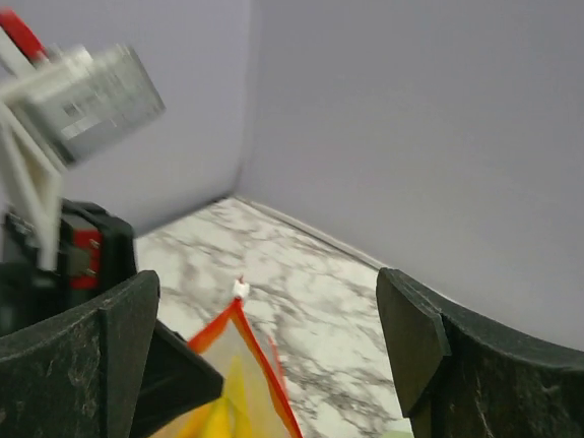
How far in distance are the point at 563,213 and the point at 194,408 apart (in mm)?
635

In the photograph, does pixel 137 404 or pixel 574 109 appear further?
pixel 574 109

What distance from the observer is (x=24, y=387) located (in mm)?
68

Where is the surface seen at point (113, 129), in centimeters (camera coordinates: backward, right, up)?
(-12.8, -5.8, 2.9)

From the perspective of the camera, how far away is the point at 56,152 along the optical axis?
11.8 cm

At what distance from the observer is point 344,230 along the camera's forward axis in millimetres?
839

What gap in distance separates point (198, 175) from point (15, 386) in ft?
2.584

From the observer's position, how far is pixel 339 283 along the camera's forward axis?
722mm

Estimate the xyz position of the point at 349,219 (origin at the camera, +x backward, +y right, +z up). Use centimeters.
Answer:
(-82.4, 11.9, 0.0)

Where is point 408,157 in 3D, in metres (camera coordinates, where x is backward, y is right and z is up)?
(-0.718, 0.208, 0.110)

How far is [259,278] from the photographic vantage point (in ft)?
2.244

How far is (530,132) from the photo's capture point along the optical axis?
23.81 inches

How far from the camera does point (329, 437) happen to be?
1.509ft

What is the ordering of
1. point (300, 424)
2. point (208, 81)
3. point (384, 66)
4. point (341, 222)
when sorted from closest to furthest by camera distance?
point (300, 424), point (384, 66), point (208, 81), point (341, 222)

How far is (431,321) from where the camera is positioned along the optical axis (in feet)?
0.313

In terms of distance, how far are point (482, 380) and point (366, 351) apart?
1.804ft

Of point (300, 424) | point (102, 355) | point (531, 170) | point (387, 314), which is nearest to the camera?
point (102, 355)

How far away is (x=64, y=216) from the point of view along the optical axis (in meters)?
0.139

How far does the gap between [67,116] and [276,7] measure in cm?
73.8

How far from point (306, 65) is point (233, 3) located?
0.169m

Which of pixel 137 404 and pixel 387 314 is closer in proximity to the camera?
pixel 387 314

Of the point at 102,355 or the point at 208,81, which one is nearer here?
the point at 102,355

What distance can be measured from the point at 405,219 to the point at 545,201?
0.745 ft
